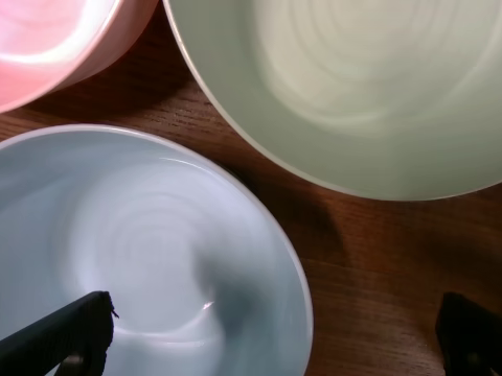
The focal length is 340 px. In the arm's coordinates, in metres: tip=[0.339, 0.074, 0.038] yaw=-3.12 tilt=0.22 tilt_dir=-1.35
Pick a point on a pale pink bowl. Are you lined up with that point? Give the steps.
Pale pink bowl: at (23, 46)
Going straight down, the gripper lands at: (276, 275)
Offset right in the picture ≈ -0.096 m
Offset up in the picture ≈ 0.077 m
Picture right, in the arm's axes = (cos(yaw), sin(yaw)) = (cos(-3.12), sin(-3.12)) = (-1.000, -0.022)
Picture up, in the arm's axes = (-sin(yaw), cos(yaw)) = (0.022, -1.000)
Move = offset right × picture right + offset up × picture up = -0.096 × (-1.000, -0.022) + 0.077 × (0.022, -1.000) = (0.098, -0.075) m
Target = tip + move = (0.339, 0.074) + (0.098, -0.075) = (0.437, -0.001) m
Distance to move = √(0.098² + (-0.075)²) = 0.123 m
Lined up (within 0.02 m)? 0.123 ≥ 0.02, so no
